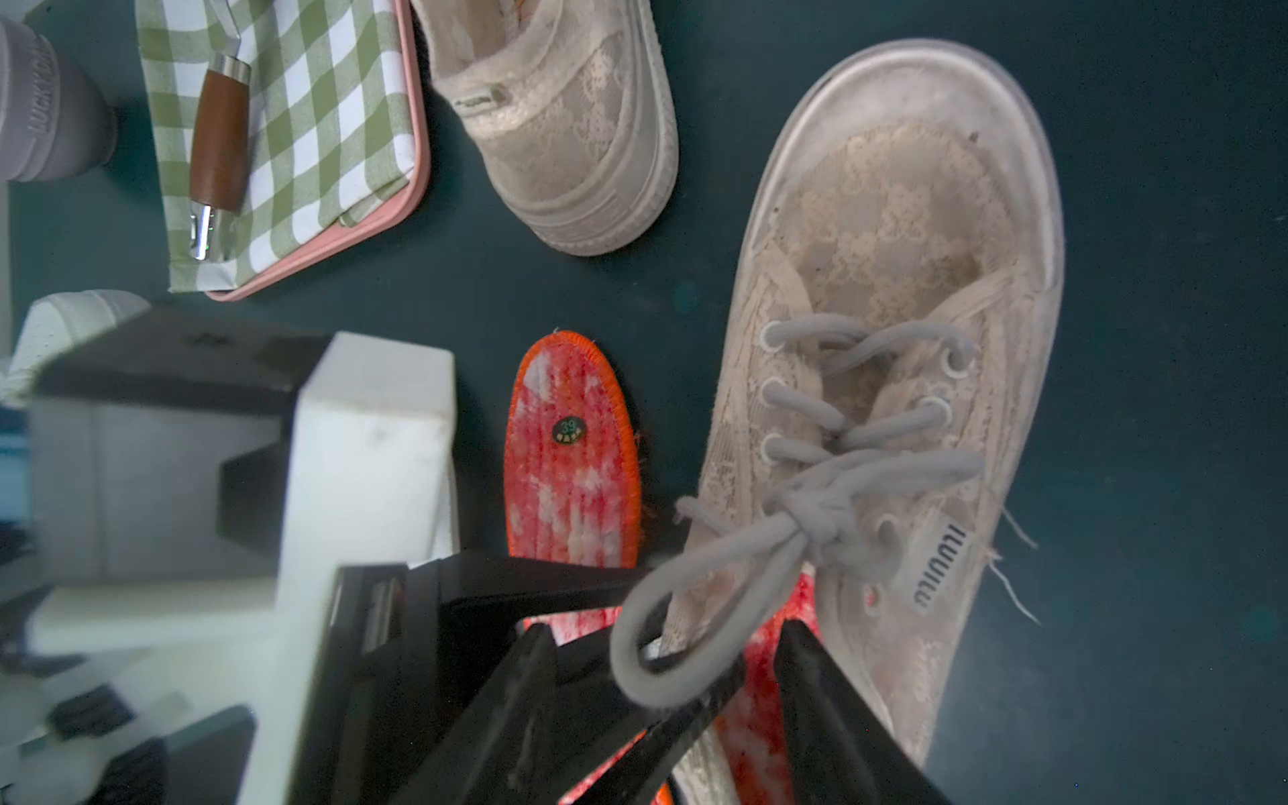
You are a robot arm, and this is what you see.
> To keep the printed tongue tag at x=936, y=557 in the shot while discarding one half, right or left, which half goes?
left
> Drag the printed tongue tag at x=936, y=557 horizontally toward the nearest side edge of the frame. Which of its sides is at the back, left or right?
left
